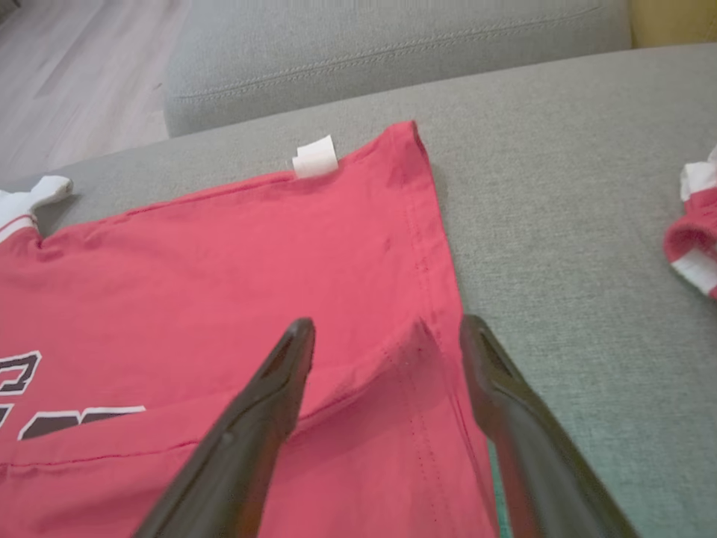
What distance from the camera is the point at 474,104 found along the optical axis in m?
0.255

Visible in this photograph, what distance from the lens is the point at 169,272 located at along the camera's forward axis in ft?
0.689

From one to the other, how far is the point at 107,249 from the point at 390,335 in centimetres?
19.1

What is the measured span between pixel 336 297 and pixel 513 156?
0.131 meters

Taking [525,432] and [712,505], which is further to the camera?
[712,505]

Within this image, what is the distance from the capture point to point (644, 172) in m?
0.186

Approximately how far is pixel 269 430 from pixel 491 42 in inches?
16.78

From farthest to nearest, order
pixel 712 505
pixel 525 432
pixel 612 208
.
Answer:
pixel 612 208
pixel 712 505
pixel 525 432

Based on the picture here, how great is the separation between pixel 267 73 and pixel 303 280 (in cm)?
31.9

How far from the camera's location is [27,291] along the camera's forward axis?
228mm

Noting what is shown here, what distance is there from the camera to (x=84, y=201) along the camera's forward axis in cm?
28.4

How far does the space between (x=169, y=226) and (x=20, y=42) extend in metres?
2.426

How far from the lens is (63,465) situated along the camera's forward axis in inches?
6.14

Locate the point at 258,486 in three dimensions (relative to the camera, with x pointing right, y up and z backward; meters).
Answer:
(-0.019, -0.042, -0.068)

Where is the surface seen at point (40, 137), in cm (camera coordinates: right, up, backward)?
(-101.6, 42.1, -123.2)

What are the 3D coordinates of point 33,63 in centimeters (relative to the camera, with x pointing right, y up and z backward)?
(-136.5, 86.1, -161.8)

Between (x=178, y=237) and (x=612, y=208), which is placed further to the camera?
(x=178, y=237)

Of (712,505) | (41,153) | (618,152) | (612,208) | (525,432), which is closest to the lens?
(525,432)

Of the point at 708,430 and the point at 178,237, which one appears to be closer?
the point at 708,430

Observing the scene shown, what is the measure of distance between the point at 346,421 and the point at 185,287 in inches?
4.62

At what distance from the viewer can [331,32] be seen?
0.405m

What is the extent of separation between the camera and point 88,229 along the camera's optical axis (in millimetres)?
244

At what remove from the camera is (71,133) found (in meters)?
1.194
